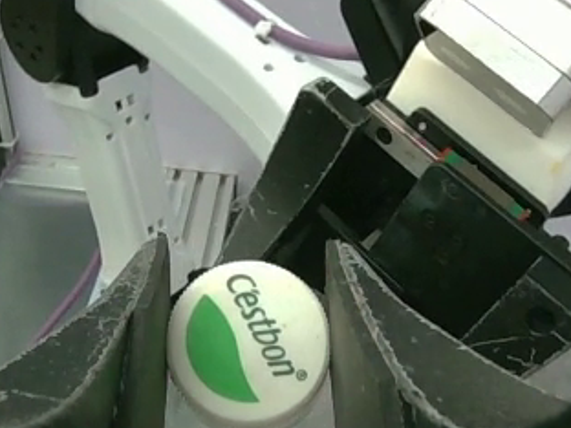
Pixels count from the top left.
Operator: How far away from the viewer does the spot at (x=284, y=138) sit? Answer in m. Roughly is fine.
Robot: About 0.22 meters from the camera.
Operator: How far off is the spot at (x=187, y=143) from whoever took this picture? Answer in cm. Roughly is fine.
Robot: Roughly 90 centimeters from the viewpoint.
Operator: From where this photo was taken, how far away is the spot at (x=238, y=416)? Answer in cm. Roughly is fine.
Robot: The depth is 13 centimeters.
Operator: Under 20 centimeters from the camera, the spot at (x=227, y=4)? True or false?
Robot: false
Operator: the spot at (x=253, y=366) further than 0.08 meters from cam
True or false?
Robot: true
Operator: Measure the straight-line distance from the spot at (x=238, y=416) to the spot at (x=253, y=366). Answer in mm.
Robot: About 9 millimeters, straight-line.
